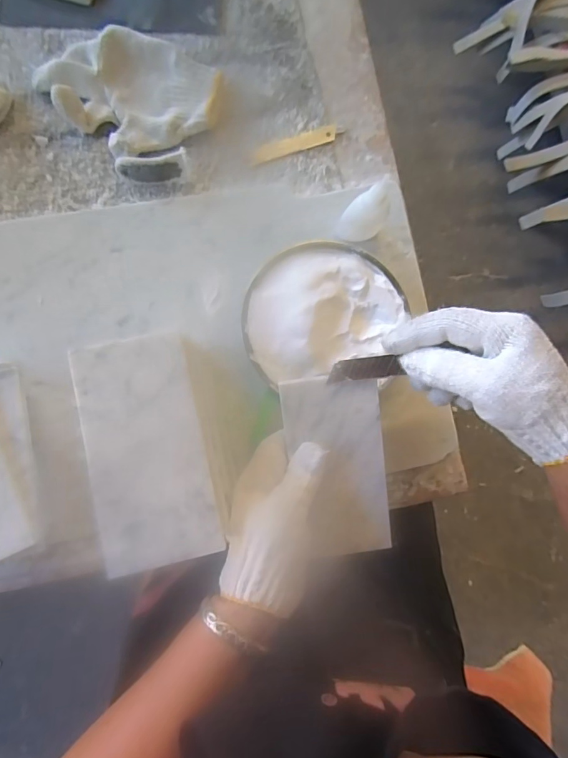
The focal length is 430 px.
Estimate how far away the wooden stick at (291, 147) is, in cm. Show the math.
Edges: (250, 158), (342, 130)
Real size: about 10.0 cm
Size in pixels = sqrt((342 - 250)^2 + (158 - 130)^2) = 96 px
Distance = focal length * real size / size in pixels = 430 * 10.0 / 96 = 44.8 cm
